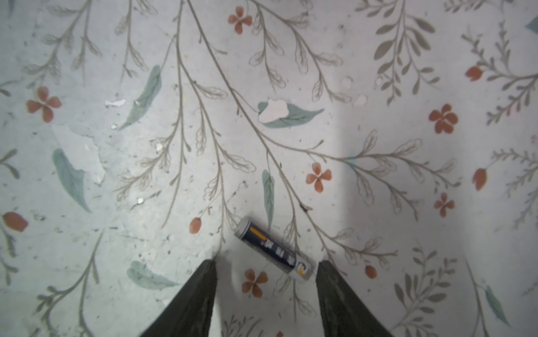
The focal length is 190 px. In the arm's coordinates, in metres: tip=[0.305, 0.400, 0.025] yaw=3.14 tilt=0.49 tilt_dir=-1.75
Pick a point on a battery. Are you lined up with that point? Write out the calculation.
Battery: at (294, 264)
Where the gripper would land: (264, 265)
Error right in the picture ≈ 0.016 m
Error up in the picture ≈ 0.000 m
Picture right, in the arm's axes = (cos(yaw), sin(yaw)) = (cos(3.14), sin(3.14)) = (-1.000, 0.002)
Picture up, in the arm's axes = (-sin(yaw), cos(yaw)) = (-0.002, -1.000)
Move = error right · picture right + error up · picture up = 0.016 · (-1.000, 0.002) + 0.000 · (-0.002, -1.000) = (-0.016, 0.000) m
Goal = tip + move = (0.305, 0.400) + (-0.016, 0.000) = (0.289, 0.400) m
Length of the move = √((-0.016)² + 0.000²) = 0.016 m
Lined up (within 0.02 m)? 0.016 < 0.02, so yes
